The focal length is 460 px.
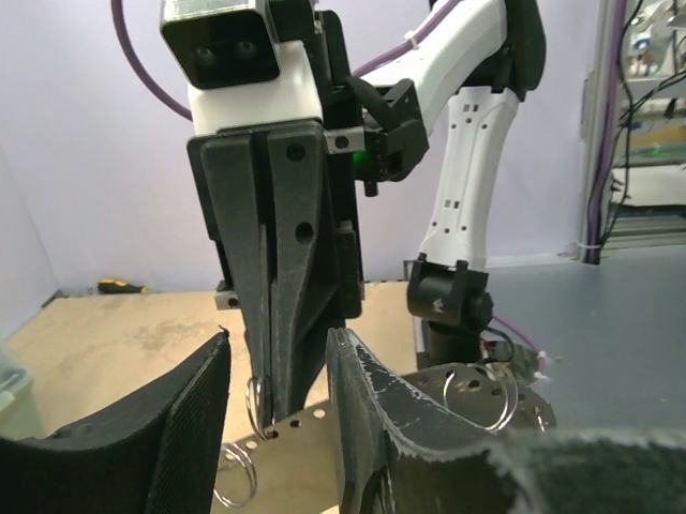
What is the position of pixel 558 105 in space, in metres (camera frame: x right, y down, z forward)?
(0.325, -0.229, 0.719)

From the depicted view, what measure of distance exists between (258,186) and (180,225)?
730 mm

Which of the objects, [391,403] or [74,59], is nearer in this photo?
[391,403]

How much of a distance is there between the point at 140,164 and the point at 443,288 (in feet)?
1.994

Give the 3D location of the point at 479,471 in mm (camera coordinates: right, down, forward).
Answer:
(11, 18, 38)

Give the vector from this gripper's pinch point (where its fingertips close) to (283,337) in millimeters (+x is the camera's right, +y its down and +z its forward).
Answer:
(-4, 5, 27)

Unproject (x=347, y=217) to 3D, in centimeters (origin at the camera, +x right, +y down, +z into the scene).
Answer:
(0.2, -1.9, 22.8)

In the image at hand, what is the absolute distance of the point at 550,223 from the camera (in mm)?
802

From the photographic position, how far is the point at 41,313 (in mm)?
848

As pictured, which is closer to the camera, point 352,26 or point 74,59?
point 352,26

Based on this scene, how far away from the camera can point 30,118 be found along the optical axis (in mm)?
800

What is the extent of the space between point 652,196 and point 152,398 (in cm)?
109.1

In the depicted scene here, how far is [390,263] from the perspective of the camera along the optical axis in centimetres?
86.6

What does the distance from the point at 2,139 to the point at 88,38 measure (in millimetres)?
280

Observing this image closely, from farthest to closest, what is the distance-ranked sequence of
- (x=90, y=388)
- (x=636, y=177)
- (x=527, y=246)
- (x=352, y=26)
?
(x=636, y=177) > (x=527, y=246) > (x=352, y=26) > (x=90, y=388)

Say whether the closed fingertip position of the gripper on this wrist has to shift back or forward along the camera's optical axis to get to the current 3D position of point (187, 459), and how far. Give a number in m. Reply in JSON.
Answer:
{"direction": "back", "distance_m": 0.058}

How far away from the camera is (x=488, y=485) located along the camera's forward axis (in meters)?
0.037

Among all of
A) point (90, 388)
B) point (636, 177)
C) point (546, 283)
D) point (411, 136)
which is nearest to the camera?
point (411, 136)

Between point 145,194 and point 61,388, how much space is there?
1.234 feet

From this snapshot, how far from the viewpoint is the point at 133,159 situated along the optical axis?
817 mm

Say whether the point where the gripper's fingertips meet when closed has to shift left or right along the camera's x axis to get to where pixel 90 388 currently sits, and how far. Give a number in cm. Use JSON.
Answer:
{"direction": "left", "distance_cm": 34.1}

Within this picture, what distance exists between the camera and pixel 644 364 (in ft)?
1.841

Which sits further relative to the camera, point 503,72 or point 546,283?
point 546,283

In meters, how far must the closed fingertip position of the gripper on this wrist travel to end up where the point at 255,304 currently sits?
0.038

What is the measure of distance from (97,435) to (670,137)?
1.586 m

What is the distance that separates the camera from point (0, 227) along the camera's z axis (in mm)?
811

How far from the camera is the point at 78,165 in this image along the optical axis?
0.832m
